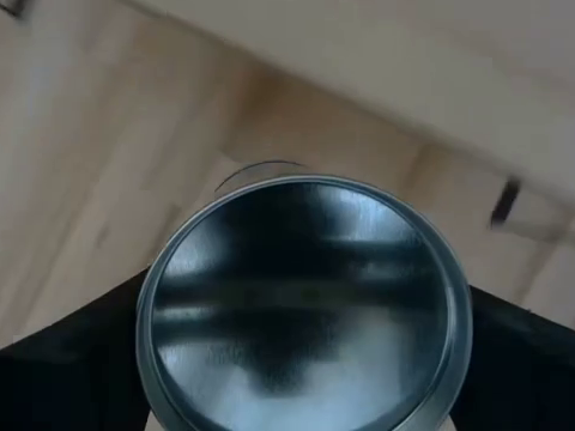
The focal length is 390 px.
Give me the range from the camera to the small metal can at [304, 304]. 8.6 centimeters or so.
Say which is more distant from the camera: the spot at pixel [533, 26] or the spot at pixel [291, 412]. The spot at pixel [533, 26], by depth.
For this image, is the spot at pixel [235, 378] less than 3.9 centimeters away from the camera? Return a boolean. false
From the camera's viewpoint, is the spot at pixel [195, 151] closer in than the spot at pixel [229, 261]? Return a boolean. false
